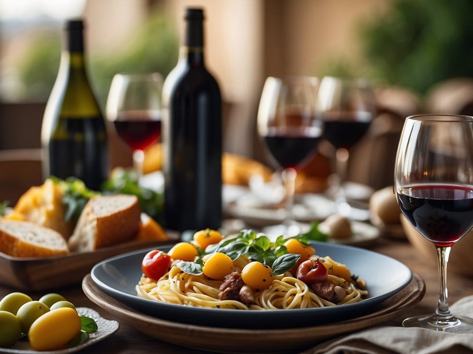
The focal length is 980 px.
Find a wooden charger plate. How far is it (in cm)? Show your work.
Pixel: (252, 335)
Endpoints: (91, 301), (421, 298)
Size in the image = sqrt((421 - 91)**2 + (301 - 298)**2) = 330 px
True size ~ 29.9 cm
Depth = focal length * true size / size in the image = 980 * 29.9 / 330 = 88.8 cm
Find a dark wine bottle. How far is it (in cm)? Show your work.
Pixel: (193, 136)
Endpoints: (191, 8), (193, 229)
Size in the image = sqrt((193 - 191)**2 + (229 - 8)**2) = 221 px
True size ~ 29.7 cm
Depth = focal length * true size / size in the image = 980 * 29.7 / 221 = 131.7 cm
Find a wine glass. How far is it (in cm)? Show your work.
Pixel: (443, 195)
Endpoints: (441, 114), (444, 330)
Size in the image = sqrt((444 - 441)**2 + (330 - 114)**2) = 216 px
True size ~ 20.8 cm
Depth = focal length * true size / size in the image = 980 * 20.8 / 216 = 94.4 cm
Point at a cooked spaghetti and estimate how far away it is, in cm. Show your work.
Pixel: (263, 297)
Endpoints: (137, 290), (365, 290)
Size in the image = 365 - 137 = 228 px
True size ~ 22.3 cm
Depth = focal length * true size / size in the image = 980 * 22.3 / 228 = 95.9 cm
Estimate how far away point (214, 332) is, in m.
0.869
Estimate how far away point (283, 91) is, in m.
1.378
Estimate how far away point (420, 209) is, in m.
0.951
